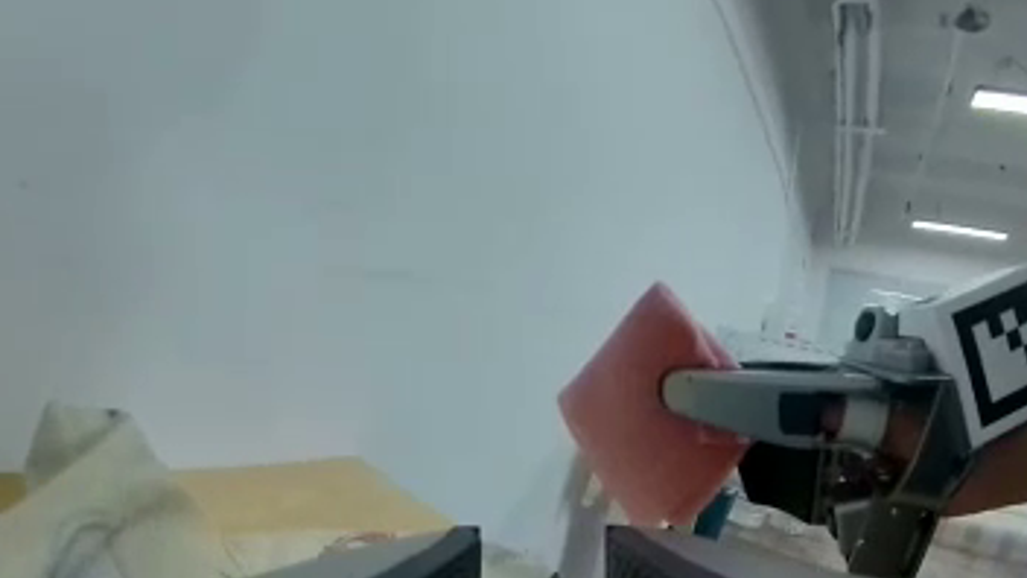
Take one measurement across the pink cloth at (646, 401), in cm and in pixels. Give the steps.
Physical size ≈ 9.8 cm
Endpoints: (598, 348), (722, 484)
Size in the image = sqrt((722 - 598)^2 + (484 - 348)^2) = 184 px
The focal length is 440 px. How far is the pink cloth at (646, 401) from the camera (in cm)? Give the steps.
Depth = focal length * physical size / size in the image = 440 * 9.8 / 184 = 23.4 cm
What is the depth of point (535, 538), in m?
0.896
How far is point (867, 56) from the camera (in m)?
2.020
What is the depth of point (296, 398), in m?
0.450
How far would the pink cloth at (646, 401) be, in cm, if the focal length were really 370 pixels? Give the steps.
Depth = focal length * physical size / size in the image = 370 * 9.8 / 184 = 19.7 cm
